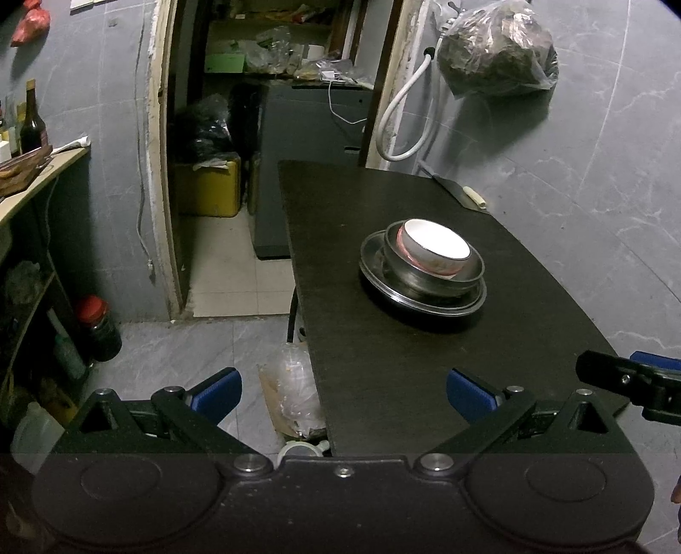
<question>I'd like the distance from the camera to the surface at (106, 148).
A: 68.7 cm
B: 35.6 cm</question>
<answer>A</answer>
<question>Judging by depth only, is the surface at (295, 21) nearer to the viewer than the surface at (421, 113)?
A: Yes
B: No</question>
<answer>B</answer>
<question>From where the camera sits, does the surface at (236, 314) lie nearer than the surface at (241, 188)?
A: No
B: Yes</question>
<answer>B</answer>
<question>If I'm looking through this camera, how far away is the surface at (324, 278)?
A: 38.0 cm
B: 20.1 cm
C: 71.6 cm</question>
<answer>A</answer>
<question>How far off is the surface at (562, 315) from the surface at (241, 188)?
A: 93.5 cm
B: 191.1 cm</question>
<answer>B</answer>
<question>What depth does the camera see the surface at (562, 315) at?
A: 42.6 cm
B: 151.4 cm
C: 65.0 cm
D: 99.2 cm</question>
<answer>A</answer>
